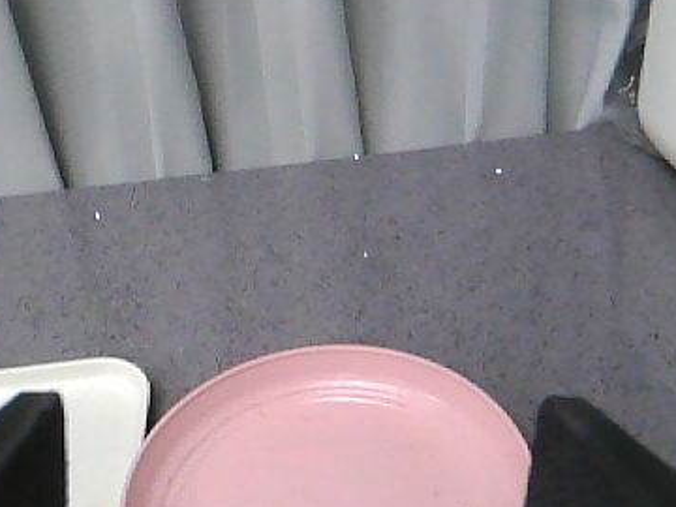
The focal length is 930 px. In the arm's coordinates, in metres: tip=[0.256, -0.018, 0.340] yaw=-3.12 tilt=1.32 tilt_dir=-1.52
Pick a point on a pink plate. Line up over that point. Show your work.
Pink plate: at (327, 498)
Where the gripper would land: below the image
Gap right in the image ~ -0.010 m
Gap up in the image ~ 0.221 m
Image right, in the arm's axes = (cos(yaw), sin(yaw)) = (cos(-3.12), sin(-3.12)) = (-1.000, -0.022)
Image up, in the arm's axes = (-sin(yaw), cos(yaw)) = (0.022, -1.000)
Move = gap right * image right + gap up * image up = -0.010 * (-1.000, -0.022) + 0.221 * (0.022, -1.000) = (0.015, -0.221) m
Goal = tip + move = (0.256, -0.018) + (0.015, -0.221) = (0.271, -0.239) m
Length of the move = sqrt(0.015**2 + (-0.221)**2) = 0.222 m
Lined up already (within 0.02 m)? 0.222 >= 0.02, so no
